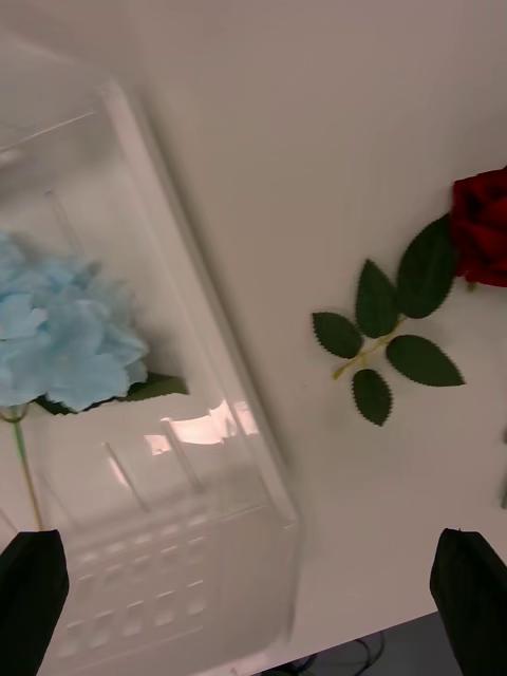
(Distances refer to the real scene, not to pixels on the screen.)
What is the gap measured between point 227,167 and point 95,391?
0.163 meters

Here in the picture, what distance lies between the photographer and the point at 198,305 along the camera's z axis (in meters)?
0.258

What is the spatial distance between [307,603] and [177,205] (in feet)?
1.297

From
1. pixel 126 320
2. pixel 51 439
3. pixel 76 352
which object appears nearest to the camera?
pixel 76 352

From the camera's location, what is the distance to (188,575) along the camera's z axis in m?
0.320

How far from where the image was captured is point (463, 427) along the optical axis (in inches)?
13.96

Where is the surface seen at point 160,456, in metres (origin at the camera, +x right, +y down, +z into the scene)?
(-0.073, 0.095, 0.329)

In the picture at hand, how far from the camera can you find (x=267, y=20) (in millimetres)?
244

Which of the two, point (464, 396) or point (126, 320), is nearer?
point (126, 320)

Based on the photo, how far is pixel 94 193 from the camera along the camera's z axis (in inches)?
10.36

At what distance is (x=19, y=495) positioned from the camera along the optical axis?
0.330 meters

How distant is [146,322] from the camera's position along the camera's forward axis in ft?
0.963

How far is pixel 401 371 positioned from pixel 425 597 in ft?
0.905

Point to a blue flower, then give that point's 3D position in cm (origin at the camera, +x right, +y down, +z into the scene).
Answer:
(63,338), at (-9.9, 0.0, 21.8)

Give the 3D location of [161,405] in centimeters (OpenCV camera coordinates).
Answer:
(-6.8, 5.1, 31.4)

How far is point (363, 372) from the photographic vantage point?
319mm

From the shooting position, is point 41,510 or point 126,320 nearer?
point 126,320

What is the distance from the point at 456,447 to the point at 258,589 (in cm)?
20.6
